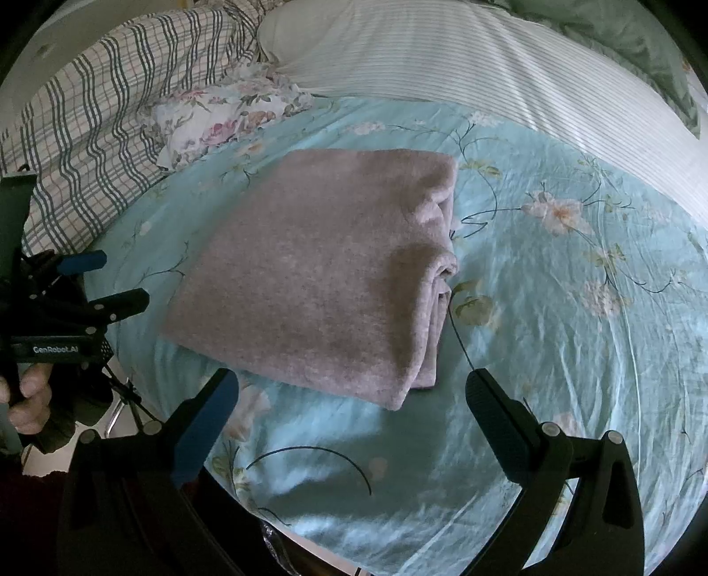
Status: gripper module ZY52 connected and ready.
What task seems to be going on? A piece of cloth is being folded on a bed.
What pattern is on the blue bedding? Flowers with thin stems
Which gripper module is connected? The connected gripper module is ZY52.
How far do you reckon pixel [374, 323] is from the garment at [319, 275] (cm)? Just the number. 5.3
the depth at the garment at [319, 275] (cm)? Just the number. 19.0
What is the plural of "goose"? Geese
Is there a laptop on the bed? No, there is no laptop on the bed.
